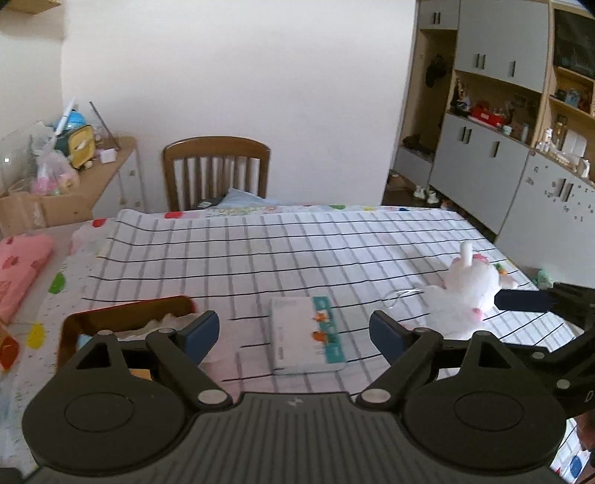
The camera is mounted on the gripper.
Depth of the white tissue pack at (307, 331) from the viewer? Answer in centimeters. Its depth is about 33.5cm.
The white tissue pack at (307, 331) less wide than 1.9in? no
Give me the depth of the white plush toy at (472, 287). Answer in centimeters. Depth: 37.5cm.
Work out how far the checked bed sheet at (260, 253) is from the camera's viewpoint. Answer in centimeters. Somewhere near 49.2cm.
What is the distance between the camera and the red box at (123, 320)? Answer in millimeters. The camera is 290mm from the red box at (123, 320).
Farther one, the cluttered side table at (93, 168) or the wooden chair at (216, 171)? Probably the wooden chair.
